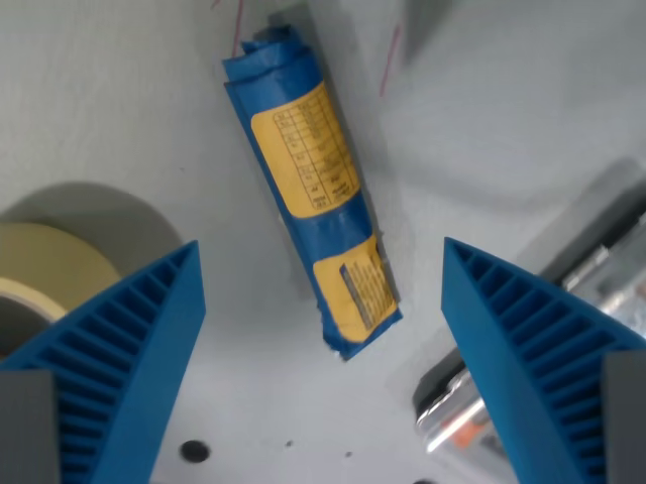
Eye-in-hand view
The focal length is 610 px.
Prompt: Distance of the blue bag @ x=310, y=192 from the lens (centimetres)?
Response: Approximately 25.5 cm.

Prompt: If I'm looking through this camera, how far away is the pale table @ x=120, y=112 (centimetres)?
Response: Approximately 26.8 cm.

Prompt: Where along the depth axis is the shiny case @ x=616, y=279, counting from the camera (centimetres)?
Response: Approximately 29.0 cm.

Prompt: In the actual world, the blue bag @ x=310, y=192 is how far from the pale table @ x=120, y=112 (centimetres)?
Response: Approximately 9.1 cm.

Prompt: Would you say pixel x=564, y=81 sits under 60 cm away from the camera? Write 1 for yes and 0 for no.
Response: 1

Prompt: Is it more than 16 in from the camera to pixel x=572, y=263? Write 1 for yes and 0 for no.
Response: 0

